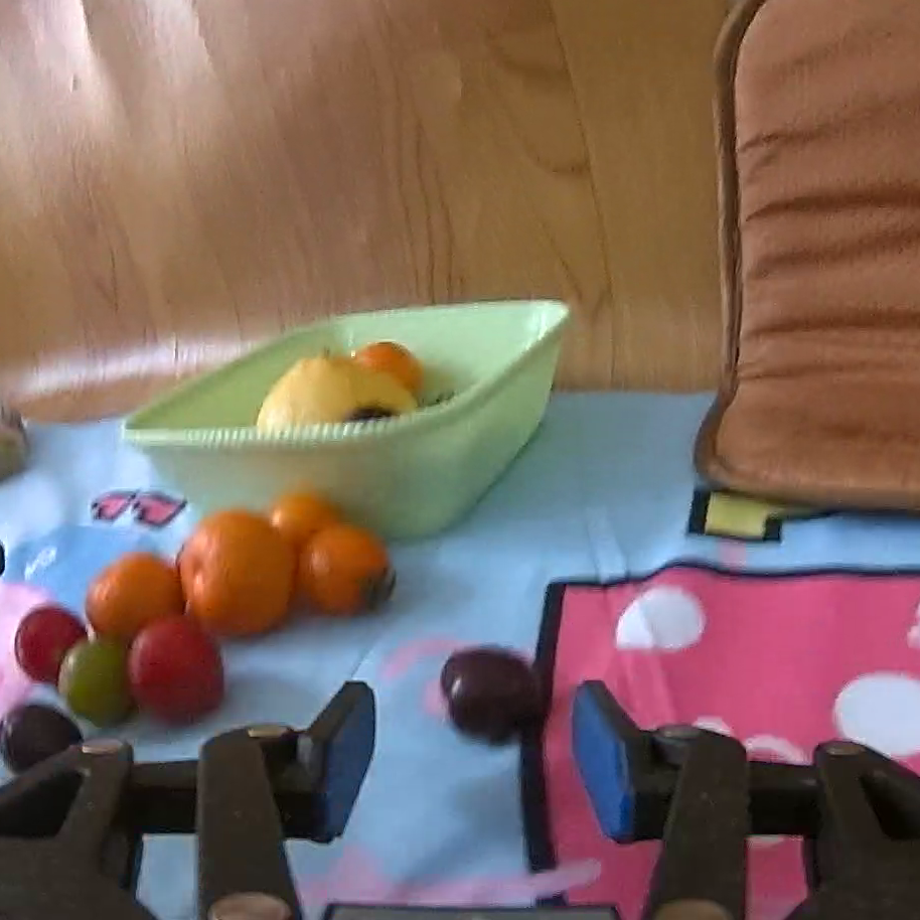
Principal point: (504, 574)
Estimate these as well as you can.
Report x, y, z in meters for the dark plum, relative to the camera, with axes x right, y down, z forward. 0.004, 0.040, 0.175
